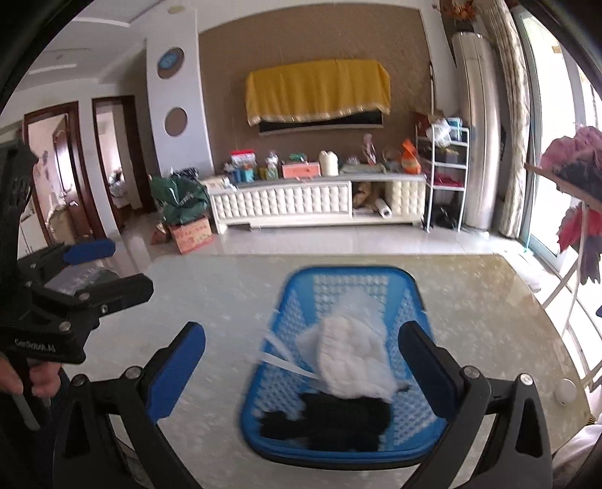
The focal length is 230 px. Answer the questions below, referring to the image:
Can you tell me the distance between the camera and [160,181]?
1.570 meters

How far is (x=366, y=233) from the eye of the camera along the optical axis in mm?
1671

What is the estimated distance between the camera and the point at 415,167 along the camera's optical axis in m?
1.446

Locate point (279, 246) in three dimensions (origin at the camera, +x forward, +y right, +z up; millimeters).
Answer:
(1625, -169, 69)

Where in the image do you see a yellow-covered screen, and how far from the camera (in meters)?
[316,94], 1.485 meters

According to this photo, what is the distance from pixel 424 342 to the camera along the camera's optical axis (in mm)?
85

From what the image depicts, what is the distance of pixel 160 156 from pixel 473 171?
2.919 metres

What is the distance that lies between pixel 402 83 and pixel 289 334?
6.695 ft

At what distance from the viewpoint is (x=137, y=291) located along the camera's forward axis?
0.108 m

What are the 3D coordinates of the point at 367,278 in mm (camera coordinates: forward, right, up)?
(334, 95, -33)

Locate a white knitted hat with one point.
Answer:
[350,357]

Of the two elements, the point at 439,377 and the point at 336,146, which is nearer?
the point at 439,377

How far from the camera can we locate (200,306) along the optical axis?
19.15 inches

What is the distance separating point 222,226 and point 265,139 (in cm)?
83.8

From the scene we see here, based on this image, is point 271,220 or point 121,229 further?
point 121,229

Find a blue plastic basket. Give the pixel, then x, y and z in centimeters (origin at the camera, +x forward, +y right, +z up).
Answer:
(412,301), at (26.9, 14.0, -5.8)

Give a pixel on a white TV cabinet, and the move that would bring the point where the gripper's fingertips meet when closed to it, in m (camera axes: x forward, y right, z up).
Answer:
[301,203], offset (1.591, -0.015, 0.432)

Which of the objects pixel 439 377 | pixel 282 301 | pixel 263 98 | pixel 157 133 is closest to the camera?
pixel 439 377

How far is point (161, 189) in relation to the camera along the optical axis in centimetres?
159.6

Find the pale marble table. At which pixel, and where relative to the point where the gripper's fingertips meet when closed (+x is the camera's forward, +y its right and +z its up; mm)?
(226, 293), offset (394, -184, -54)

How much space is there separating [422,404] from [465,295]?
0.336 metres

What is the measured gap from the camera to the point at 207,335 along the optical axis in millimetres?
408
